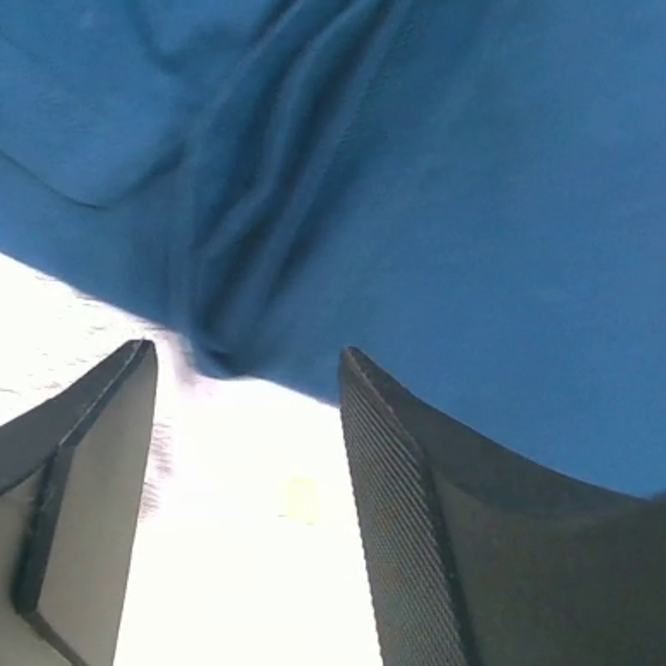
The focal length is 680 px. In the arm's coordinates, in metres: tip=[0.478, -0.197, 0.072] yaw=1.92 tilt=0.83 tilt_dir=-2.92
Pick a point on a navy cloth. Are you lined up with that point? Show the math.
Navy cloth: pixel (457, 117)
Going straight down, the gripper lands at: (223, 331)
Gap right in the image: about 0.069 m
Gap up in the image: about 0.062 m
Image right, in the arm's axes = (cos(yaw), sin(yaw)) = (cos(1.92), sin(1.92)) = (-0.342, 0.940)
Image up, in the arm's axes = (-sin(yaw), cos(yaw)) = (-0.940, -0.342)
Move = gap right * image right + gap up * image up = 0.069 * (-0.342, 0.940) + 0.062 * (-0.940, -0.342) = (-0.082, 0.044) m
New position = tip + move = (0.478, -0.197) + (-0.082, 0.044) = (0.396, -0.153) m
Length of the move = sqrt((-0.082)^2 + 0.044^2) = 0.093 m
Lined up (within 0.02 m)? 0.093 >= 0.02, so no
